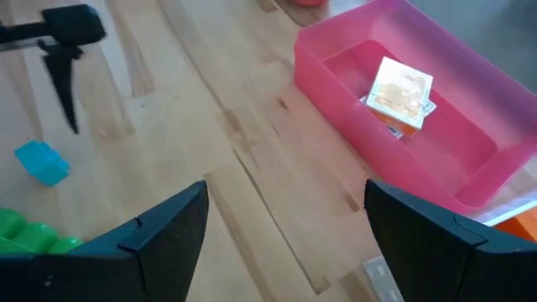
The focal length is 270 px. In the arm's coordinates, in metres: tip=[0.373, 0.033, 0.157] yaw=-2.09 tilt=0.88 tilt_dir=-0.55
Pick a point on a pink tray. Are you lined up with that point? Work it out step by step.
Pink tray: pixel (451, 164)
Where the gripper would land if lowered vertically: (272, 259)
Offset right in the picture ~ 0.218 m
Offset up in the picture ~ 0.108 m
Picture right, in the arm's axes = (cos(yaw), sin(yaw)) = (cos(-2.09), sin(-2.09)) = (-0.496, -0.868)
Picture up, in the arm's axes = (-sin(yaw), cos(yaw)) = (0.868, -0.496)
Move = offset right * picture right + offset up * picture up = 0.218 * (-0.496, -0.868) + 0.108 * (0.868, -0.496) = (-0.014, -0.243) m
Target = tip + move = (0.373, 0.033) + (-0.014, -0.243) = (0.359, -0.210) m
Distance to move = sqrt((-0.014)**2 + (-0.243)**2) = 0.243 m
Lined up (within 0.02 m)? 0.243 >= 0.02, so no
